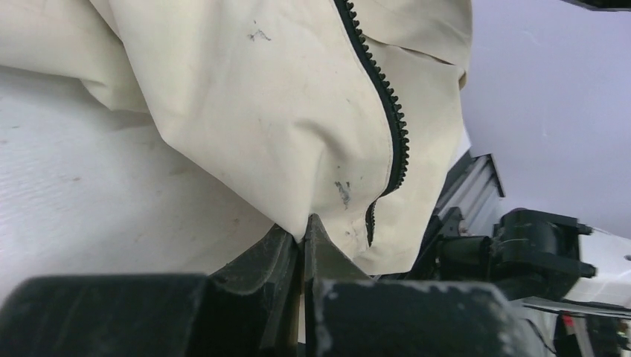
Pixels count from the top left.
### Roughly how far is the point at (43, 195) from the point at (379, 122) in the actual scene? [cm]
~17.0 centimetres

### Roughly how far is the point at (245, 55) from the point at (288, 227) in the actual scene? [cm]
~6.8 centimetres

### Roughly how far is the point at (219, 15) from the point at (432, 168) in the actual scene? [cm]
~15.0 centimetres

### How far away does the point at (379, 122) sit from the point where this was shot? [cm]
~13.1 centimetres

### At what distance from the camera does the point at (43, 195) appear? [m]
~0.162 metres

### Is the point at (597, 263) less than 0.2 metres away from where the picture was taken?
no

